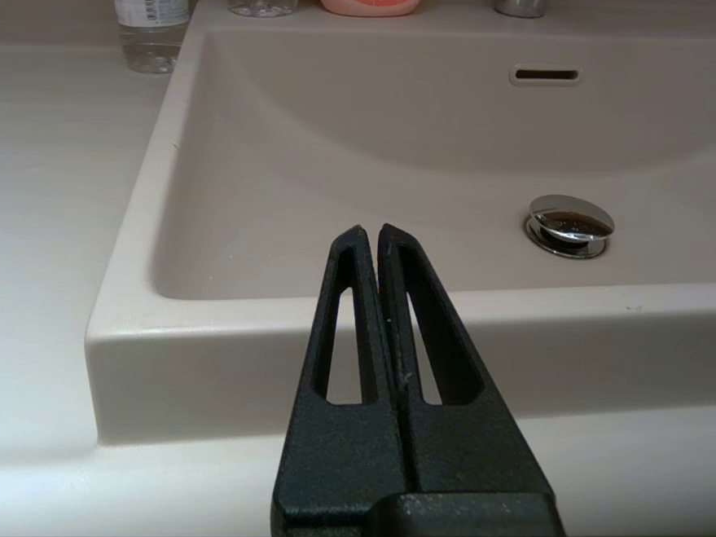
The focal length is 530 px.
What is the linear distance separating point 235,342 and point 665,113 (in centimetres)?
48.5

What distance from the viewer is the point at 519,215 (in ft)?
1.48

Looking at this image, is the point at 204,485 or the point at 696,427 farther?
the point at 696,427

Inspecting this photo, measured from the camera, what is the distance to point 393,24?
44.7 cm

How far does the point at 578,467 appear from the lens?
19.3 centimetres

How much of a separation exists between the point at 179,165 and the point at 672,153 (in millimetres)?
466

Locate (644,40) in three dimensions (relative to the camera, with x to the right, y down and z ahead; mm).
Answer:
(246, -197, 472)

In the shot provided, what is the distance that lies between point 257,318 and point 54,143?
0.28m

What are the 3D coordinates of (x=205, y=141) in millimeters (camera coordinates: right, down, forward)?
(-87, -72, 297)

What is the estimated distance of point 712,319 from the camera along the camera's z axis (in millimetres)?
191

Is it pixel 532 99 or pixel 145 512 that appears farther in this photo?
pixel 532 99

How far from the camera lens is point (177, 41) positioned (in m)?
0.45

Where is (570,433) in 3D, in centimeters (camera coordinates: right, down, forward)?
(7.9, 6.2, 20.4)

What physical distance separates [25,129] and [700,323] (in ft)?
1.34

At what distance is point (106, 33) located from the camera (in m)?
0.48

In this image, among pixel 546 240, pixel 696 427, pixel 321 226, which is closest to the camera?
pixel 696 427

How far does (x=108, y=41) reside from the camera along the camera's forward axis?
48.6cm

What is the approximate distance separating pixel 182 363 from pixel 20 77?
392 millimetres

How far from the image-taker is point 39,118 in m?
0.37

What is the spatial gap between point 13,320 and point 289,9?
335 mm

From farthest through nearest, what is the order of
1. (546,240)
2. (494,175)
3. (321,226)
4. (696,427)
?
(494,175), (546,240), (321,226), (696,427)

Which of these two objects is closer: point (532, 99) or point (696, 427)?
point (696, 427)

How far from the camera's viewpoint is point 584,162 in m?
0.50
